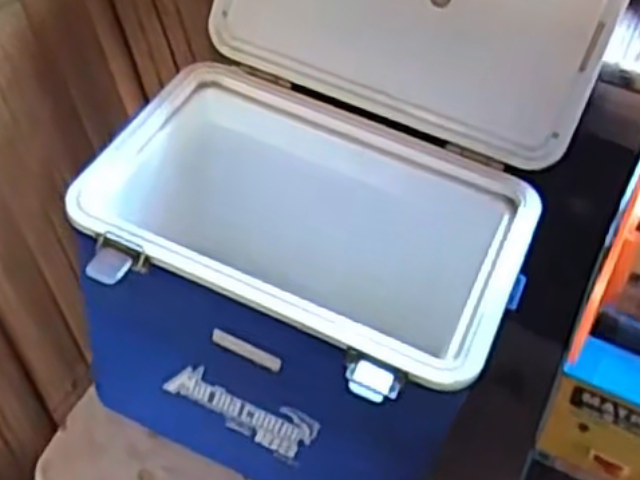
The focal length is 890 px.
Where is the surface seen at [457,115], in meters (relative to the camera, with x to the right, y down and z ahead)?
(0.131, -0.119, 0.845)

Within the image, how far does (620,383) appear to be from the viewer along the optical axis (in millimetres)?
700

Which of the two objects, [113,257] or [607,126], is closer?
[113,257]

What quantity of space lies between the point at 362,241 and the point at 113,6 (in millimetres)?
422

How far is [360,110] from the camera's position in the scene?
874mm

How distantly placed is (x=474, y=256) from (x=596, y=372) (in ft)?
0.592

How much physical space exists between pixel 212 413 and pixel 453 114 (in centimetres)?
36.8

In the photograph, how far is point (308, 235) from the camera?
2.986 feet

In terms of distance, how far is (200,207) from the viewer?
92.8 centimetres

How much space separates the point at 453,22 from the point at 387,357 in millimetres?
330

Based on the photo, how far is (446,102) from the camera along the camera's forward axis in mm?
845

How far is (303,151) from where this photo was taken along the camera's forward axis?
2.899 ft

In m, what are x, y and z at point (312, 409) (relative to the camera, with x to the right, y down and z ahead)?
(-0.007, 0.147, 0.784)

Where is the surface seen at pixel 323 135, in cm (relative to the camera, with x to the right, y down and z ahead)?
(0.3, -10.4, 87.8)

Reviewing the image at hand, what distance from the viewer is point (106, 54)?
1053mm

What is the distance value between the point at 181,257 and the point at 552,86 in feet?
1.220

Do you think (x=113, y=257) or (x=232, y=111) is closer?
(x=113, y=257)

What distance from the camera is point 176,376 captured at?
842 millimetres

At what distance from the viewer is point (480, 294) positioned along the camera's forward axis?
2.450ft

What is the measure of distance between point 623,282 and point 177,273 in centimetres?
34.2
